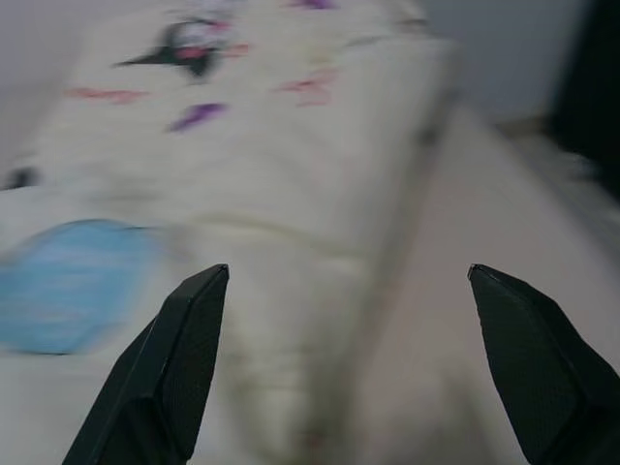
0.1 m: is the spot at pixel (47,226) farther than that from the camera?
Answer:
Yes
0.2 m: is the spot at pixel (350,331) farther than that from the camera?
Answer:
Yes
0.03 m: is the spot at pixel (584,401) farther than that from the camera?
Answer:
Yes
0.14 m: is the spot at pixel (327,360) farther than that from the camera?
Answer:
Yes
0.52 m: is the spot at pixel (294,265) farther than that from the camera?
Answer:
No
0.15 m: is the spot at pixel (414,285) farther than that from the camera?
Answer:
Yes
